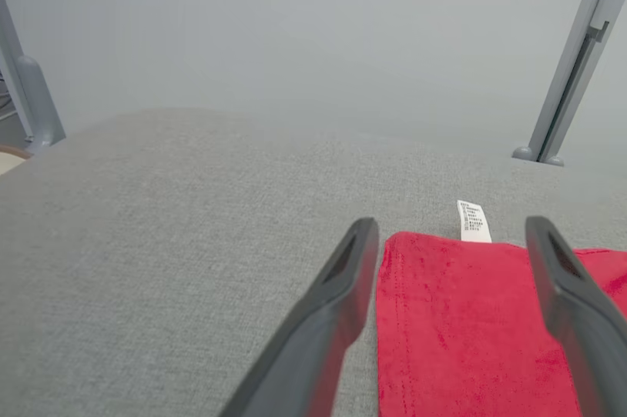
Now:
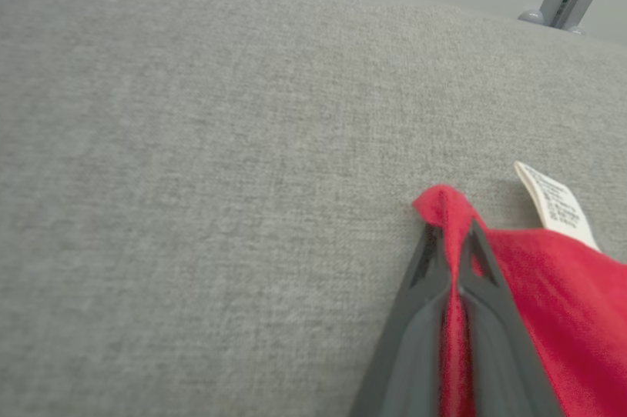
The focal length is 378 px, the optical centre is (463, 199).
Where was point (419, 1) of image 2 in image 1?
[433, 147]
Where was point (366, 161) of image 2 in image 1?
[403, 202]
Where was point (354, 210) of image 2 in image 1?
[398, 215]
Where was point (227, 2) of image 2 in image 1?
[353, 150]
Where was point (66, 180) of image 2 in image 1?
[313, 200]
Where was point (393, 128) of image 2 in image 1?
[414, 194]
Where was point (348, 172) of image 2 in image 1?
[396, 205]
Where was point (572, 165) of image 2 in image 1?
[488, 210]
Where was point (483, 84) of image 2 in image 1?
[456, 181]
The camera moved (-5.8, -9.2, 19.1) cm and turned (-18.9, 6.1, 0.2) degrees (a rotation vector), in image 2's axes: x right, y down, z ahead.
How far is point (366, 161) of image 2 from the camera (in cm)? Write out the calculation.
Same point in image 1: (403, 202)
Lens distortion: small
Corrected for the turn = (403, 202) rotated by (18.9, -6.1, -0.2) degrees = (356, 72)
Shift in y = 72 - 161 = -89 px
Pixels from centre = 72 - 199 = -127 px
Depth = (focal length × move down - pixels from centre × move ahead) / shift = (378 × (-9.2) - (-127) × 19.1) / (-89) = (-3477.6 - (-2425.7)) / (-89) = -1051.9 / (-89) = 11.8 cm
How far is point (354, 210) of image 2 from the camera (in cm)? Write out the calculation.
Same point in image 1: (398, 215)
Lens distortion: small
Corrected for the turn = (398, 215) rotated by (18.9, -6.1, -0.2) degrees = (351, 86)
Shift in y = 86 - 210 = -124 px
Pixels from centre = 86 - 199 = -113 px
Depth = (focal length × move down - pixels from centre × move ahead) / shift = (378 × (-9.2) - (-113) × 19.1) / (-124) = (-3477.6 - (-2158.3)) / (-124) = -1319.3 / (-124) = 10.6 cm
